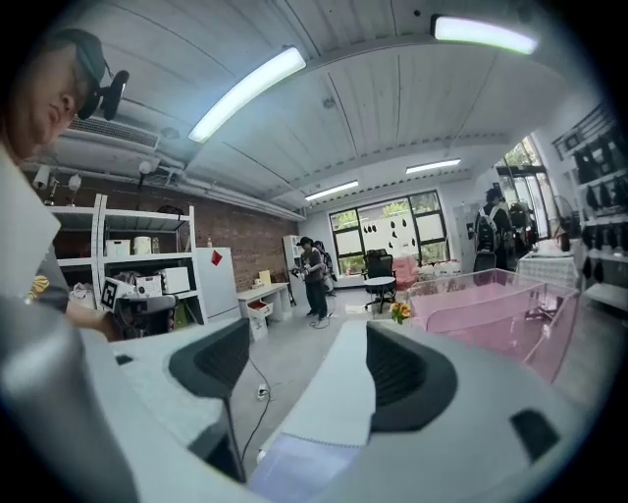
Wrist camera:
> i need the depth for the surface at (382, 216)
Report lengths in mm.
The depth is 4329 mm.
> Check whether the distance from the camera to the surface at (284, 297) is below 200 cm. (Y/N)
N
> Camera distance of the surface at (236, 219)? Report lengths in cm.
The depth is 287.5 cm.
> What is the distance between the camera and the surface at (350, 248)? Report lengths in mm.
Estimated at 4764 mm.
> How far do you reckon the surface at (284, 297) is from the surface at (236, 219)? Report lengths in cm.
Straight line: 192.5 cm.
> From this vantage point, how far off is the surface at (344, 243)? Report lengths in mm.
Close to 4834 mm.
